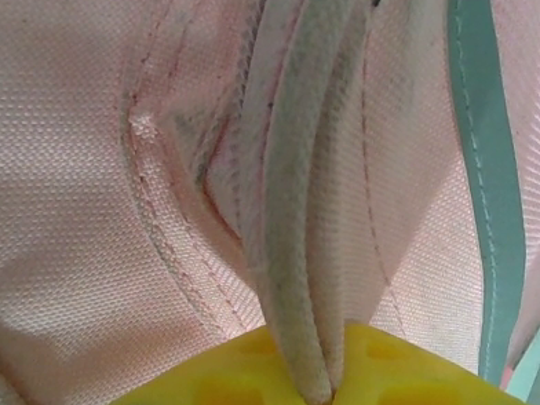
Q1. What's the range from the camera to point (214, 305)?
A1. 9.7 cm

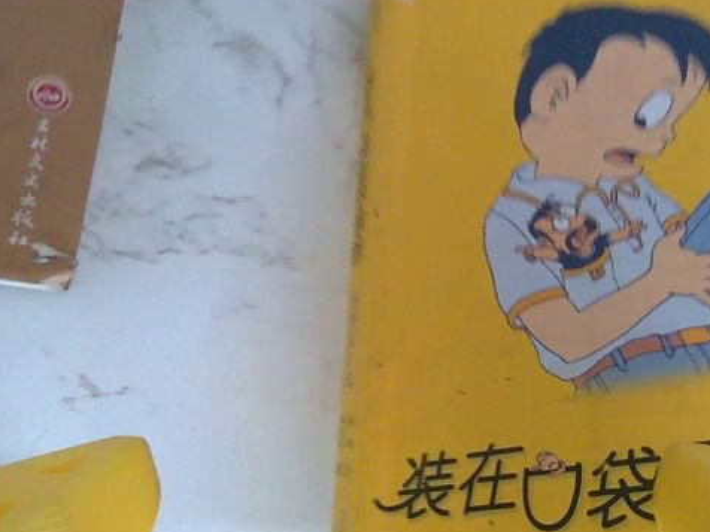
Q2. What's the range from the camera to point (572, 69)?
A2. 15.1 cm

